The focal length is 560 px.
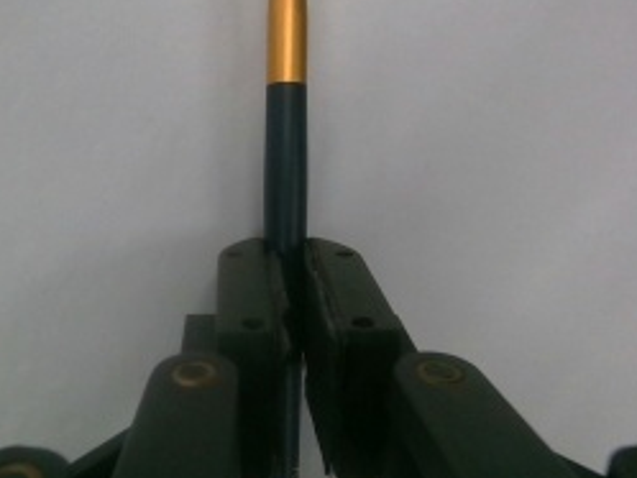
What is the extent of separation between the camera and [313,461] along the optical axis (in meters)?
0.103

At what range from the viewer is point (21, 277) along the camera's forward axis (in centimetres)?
10.1

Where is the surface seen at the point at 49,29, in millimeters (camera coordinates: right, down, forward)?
(-53, -41, 103)

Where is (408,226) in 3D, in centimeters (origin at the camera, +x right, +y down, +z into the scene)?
(1.9, -0.3, 12.7)

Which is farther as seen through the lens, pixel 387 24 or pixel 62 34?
pixel 387 24

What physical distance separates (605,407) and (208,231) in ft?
0.344

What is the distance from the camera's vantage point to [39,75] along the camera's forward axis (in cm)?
10.2

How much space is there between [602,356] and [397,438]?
0.091 meters

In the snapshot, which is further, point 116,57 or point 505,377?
point 505,377

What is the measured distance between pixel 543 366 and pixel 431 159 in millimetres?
56

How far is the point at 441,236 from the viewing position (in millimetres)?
129

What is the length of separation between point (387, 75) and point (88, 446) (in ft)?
0.329

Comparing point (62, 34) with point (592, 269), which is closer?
point (62, 34)

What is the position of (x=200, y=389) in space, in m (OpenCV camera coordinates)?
(-0.014, 0.018, 0.063)

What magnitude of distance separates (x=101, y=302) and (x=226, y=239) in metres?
0.029

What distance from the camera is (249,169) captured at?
116mm

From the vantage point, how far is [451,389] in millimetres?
68

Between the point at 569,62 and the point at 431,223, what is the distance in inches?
2.00

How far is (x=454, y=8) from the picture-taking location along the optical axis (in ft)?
0.426

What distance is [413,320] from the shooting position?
5.00 inches

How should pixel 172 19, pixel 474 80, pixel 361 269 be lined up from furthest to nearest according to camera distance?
pixel 474 80 → pixel 172 19 → pixel 361 269

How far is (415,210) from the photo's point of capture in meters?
0.127

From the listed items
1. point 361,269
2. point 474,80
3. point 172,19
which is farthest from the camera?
point 474,80
